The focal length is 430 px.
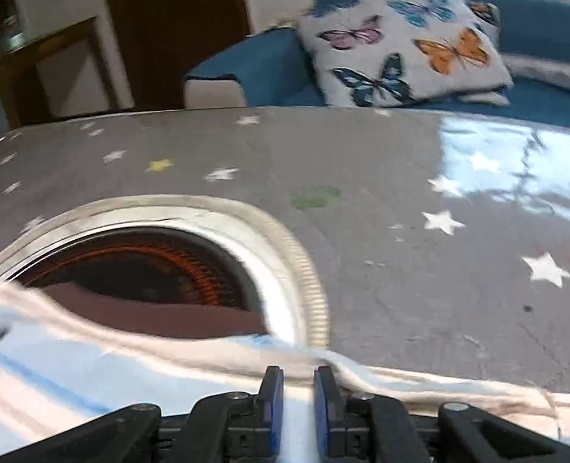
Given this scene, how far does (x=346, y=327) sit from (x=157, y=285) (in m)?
0.114

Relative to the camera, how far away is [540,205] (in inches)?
9.43

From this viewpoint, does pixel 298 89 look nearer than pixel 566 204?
No

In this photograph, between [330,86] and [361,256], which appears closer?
[361,256]

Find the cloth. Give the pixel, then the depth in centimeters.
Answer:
(80, 381), 17.9 centimeters

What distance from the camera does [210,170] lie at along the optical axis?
13.22 inches

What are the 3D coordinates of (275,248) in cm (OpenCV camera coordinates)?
(-0.5, 1.0, 24.2)

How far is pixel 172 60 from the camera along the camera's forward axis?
7.415 feet

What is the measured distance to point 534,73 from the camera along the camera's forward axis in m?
1.275

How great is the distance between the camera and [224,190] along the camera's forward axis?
30.6 centimetres

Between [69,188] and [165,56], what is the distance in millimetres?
2193

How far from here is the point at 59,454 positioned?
61 millimetres

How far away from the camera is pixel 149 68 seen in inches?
89.91

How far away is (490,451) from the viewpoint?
0.203ft

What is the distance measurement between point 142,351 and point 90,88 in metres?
2.626

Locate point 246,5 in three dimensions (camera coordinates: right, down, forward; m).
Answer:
(-0.181, -1.046, 1.754)

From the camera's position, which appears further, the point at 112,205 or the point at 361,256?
the point at 112,205

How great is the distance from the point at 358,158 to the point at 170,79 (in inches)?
91.14
